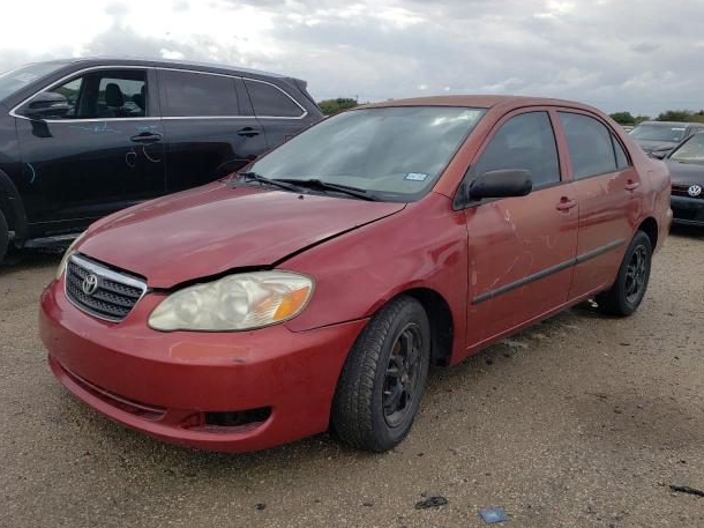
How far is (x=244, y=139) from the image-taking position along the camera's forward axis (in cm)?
648

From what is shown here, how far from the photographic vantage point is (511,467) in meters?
2.82

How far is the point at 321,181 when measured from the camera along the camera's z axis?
3.42 m

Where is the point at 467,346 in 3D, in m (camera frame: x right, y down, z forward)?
(0.58, 0.41, 3.28)

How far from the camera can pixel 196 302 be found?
2.45 meters

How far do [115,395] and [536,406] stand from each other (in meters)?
2.08

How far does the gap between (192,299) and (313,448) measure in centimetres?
92

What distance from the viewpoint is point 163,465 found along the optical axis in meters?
2.73

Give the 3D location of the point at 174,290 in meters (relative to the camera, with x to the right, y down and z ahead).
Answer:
(-0.67, 0.10, 2.48)

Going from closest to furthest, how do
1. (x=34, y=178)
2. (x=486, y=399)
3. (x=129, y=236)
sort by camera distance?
(x=129, y=236), (x=486, y=399), (x=34, y=178)

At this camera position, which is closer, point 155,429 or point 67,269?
point 155,429

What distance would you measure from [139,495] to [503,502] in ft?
4.62

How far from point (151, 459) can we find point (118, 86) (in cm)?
405

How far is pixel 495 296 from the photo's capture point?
10.9ft

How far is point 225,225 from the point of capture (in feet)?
9.36

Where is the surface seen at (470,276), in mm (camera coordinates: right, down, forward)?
(564, 60, 3135)

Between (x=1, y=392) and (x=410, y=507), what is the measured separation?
214 cm

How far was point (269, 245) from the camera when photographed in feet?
8.60

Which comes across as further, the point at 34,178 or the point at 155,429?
the point at 34,178

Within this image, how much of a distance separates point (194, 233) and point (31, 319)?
217cm

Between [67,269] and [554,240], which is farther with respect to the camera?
[554,240]

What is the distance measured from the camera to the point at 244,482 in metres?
2.64

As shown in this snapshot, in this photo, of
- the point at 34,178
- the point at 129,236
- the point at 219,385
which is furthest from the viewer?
the point at 34,178
